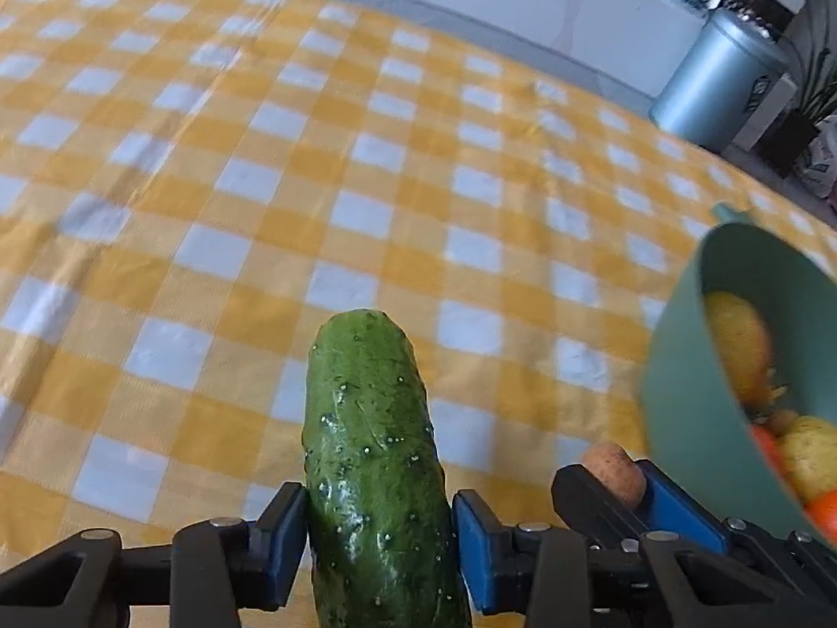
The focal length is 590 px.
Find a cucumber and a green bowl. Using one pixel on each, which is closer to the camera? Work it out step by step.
Cucumber: at (389, 589), depth ≈ 12.2 cm
Green bowl: at (836, 368), depth ≈ 29.4 cm
Compare the depths: 12.2 < 29.4
Answer: cucumber
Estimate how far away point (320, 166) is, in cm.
31.5
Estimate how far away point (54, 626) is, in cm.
6.2
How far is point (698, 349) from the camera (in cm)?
21.3
